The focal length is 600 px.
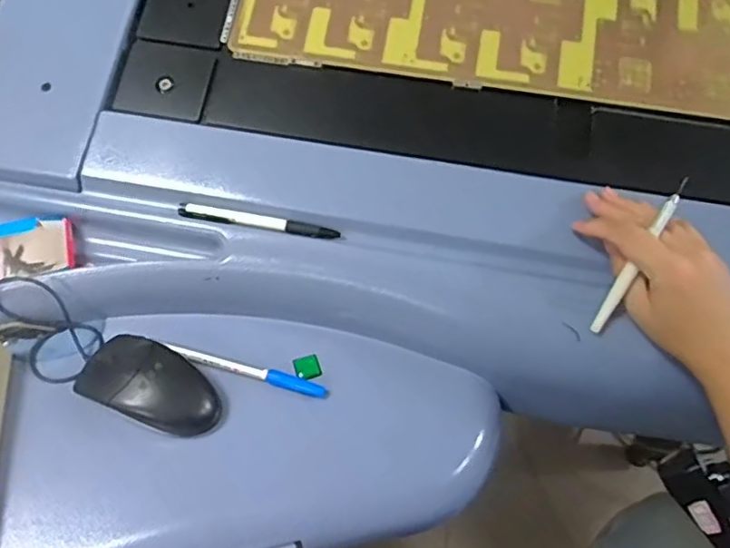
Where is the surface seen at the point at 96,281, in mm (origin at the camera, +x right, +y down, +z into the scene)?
(-213, 6, 475)

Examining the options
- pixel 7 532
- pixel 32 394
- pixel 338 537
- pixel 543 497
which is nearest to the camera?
pixel 7 532

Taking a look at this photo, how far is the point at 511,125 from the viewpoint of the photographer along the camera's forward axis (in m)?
0.508

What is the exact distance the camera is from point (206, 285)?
0.492m

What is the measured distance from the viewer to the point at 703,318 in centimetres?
40.5

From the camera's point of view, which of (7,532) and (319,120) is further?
(319,120)

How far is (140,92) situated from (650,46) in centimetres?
44.3

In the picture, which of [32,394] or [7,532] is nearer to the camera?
[7,532]

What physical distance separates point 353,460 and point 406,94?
12.56 inches

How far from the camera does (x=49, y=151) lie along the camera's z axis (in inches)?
19.83

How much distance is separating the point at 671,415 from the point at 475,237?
8.07 inches

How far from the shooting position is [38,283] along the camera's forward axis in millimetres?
462

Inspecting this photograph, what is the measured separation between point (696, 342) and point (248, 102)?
0.390 meters

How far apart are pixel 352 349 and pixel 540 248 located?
17.7 centimetres

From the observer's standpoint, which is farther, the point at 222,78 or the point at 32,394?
the point at 222,78

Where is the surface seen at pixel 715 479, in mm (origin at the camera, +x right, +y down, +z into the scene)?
(251, 147, 428)

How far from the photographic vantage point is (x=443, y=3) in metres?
0.535

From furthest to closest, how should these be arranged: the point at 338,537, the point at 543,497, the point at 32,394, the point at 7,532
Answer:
the point at 543,497
the point at 338,537
the point at 32,394
the point at 7,532

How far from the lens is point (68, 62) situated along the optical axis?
522 mm

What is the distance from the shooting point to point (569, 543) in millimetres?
1094

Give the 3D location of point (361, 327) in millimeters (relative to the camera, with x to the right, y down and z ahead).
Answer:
(-3, 45, 508)

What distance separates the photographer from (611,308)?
0.441m

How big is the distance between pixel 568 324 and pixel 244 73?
340 mm
